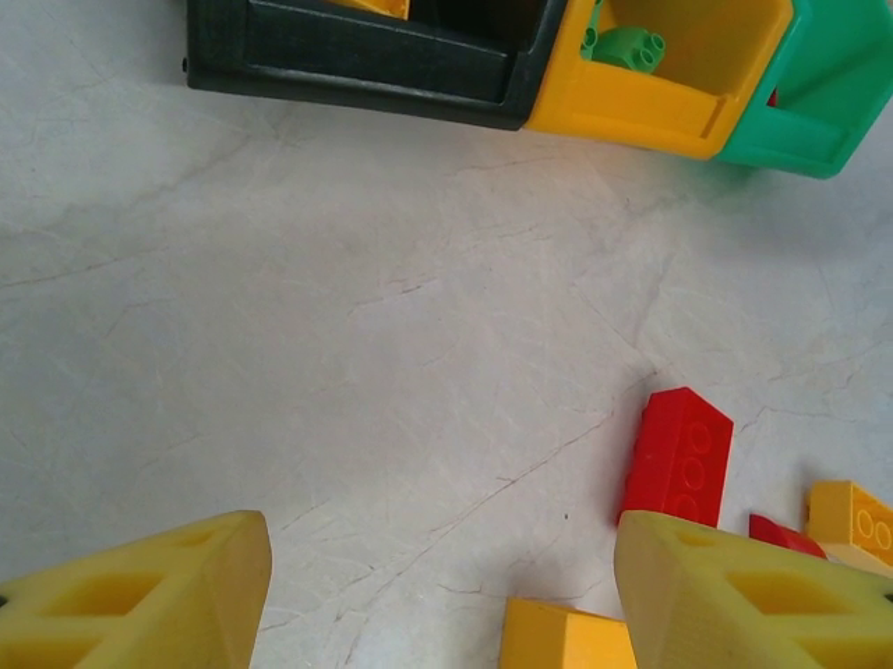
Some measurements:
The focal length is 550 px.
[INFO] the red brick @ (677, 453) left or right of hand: right
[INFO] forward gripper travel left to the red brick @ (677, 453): 10.4 centimeters
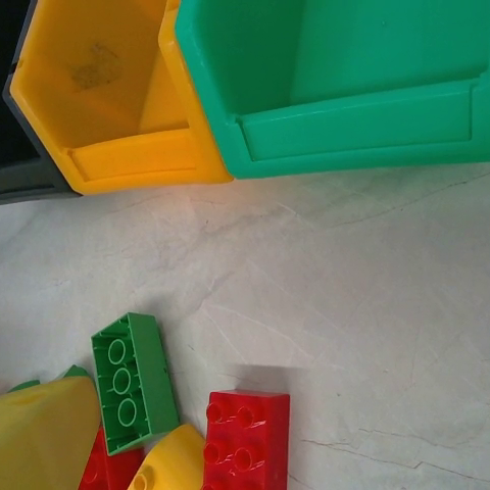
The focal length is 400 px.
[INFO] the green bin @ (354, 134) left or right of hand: right
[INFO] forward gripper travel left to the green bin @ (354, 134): 9.0 centimeters
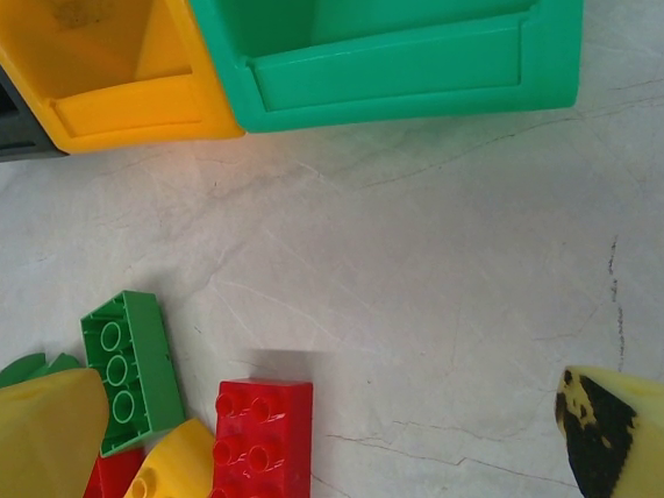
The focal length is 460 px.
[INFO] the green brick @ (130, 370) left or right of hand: left
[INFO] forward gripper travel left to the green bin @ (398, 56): 8.6 centimeters
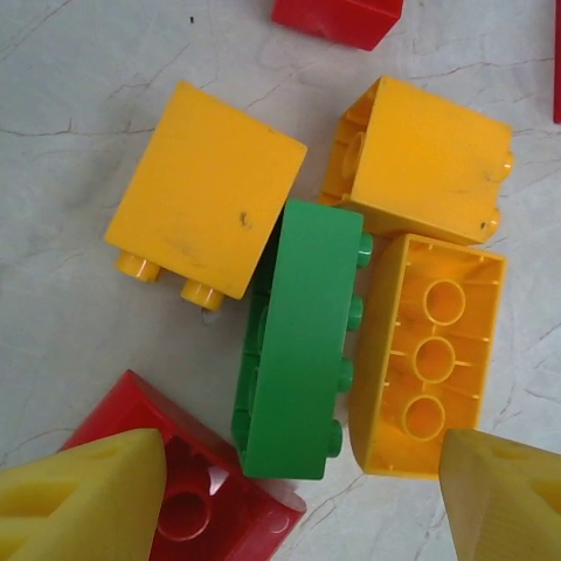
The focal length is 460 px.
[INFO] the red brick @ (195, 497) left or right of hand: left
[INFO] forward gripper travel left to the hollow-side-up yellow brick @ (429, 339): 3.5 centimeters
